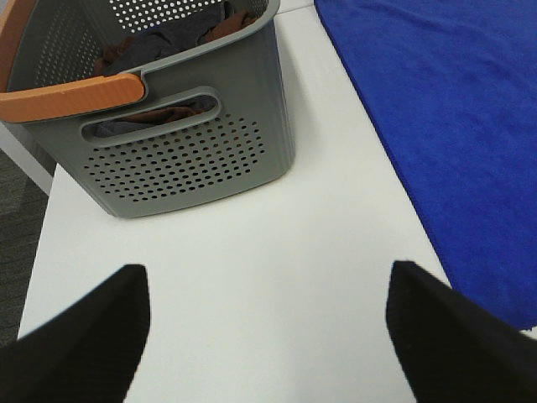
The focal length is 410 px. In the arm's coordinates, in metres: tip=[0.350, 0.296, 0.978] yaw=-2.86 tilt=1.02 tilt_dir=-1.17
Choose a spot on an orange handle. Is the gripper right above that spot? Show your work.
Orange handle: pixel (67, 97)
Where the gripper would land: below the image
Offset right in the image ≈ -0.165 m
Offset up in the image ≈ 0.196 m
Image right, in the arm's axes = (cos(yaw), sin(yaw)) = (cos(-2.86), sin(-2.86)) = (-0.961, -0.278)
Image up, in the arm's axes = (-sin(yaw), cos(yaw)) = (0.278, -0.961)
Move = offset right × image right + offset up × image up = -0.165 × (-0.961, -0.278) + 0.196 × (0.278, -0.961) = (0.213, -0.142) m
New position = tip + move = (0.350, 0.296) + (0.213, -0.142) = (0.563, 0.154) m
Distance to move = √(0.213² + (-0.142)²) = 0.256 m
Lined up (within 0.02 m)? 0.256 ≥ 0.02, so no
